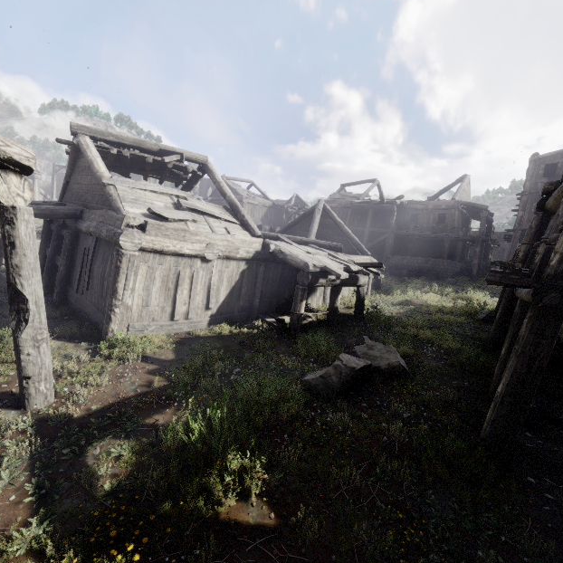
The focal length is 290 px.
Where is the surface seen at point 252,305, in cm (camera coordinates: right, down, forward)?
(-112, 94, 1138)

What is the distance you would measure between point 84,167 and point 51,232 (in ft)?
16.8

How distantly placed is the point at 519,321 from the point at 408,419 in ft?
10.9

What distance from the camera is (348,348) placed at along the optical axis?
9.45m

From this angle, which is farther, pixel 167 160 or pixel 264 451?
pixel 167 160

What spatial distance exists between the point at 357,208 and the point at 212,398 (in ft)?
89.4

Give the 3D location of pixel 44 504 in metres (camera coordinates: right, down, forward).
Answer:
(-2.76, 2.60, 3.38)

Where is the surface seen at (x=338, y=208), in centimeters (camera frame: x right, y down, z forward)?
(652, -841, 3334)

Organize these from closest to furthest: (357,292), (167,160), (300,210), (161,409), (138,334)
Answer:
(161,409) → (138,334) → (167,160) → (357,292) → (300,210)

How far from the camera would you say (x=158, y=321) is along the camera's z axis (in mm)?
8696

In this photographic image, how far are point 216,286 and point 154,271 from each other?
7.18 ft

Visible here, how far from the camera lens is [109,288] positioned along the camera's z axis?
7.87 m

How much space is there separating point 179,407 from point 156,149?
1045cm

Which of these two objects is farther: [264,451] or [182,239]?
[182,239]

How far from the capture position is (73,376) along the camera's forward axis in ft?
19.7

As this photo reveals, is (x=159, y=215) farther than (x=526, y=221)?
No

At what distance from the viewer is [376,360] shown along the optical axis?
26.4 feet

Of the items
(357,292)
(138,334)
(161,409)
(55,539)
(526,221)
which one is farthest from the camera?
(526,221)

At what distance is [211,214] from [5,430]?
7.79 meters

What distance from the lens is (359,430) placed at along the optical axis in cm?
534

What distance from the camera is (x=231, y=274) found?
10406mm

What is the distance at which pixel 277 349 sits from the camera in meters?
8.73

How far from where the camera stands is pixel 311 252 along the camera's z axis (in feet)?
37.1
